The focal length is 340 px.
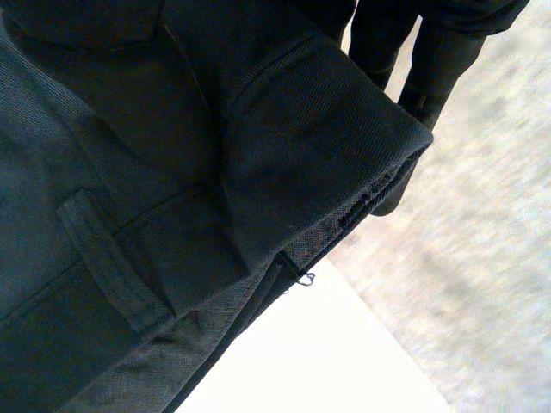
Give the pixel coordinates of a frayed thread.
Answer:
(303,277)

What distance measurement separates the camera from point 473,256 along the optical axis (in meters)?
0.558

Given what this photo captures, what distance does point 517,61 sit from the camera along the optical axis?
0.497 m

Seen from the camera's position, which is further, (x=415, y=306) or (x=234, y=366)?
(x=415, y=306)

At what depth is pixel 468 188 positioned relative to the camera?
55.0cm

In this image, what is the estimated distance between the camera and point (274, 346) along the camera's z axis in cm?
48.3

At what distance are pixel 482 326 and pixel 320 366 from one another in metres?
0.288

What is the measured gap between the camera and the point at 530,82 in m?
0.492

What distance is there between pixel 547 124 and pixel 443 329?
368 millimetres

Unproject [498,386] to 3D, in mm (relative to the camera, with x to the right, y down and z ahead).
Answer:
(380, 308, 564)

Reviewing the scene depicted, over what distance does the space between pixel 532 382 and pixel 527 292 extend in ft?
0.488

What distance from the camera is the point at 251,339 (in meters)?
0.468

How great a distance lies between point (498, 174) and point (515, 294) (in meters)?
0.194

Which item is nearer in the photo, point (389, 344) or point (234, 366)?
point (234, 366)

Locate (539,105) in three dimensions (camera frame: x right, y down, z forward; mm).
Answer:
(391, -144, 491)

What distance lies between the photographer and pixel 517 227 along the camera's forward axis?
1.713 feet

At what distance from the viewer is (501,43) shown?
504mm
